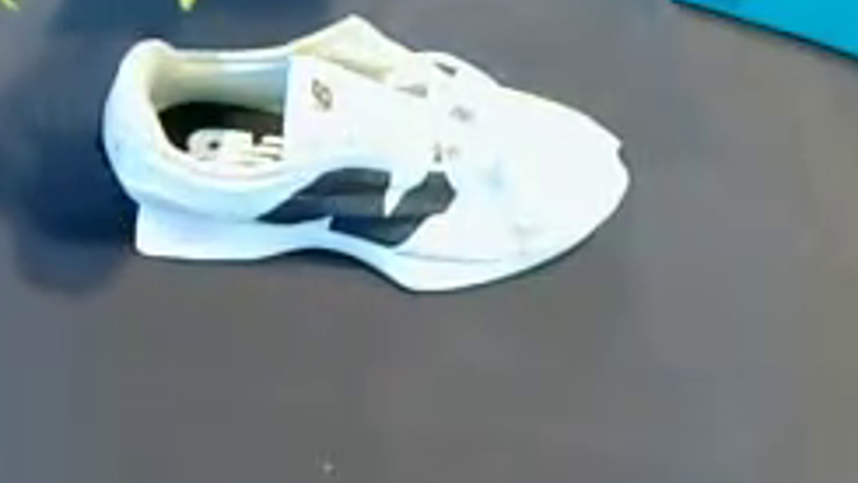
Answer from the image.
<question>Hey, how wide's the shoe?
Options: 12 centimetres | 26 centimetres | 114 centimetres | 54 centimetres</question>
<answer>12 centimetres</answer>
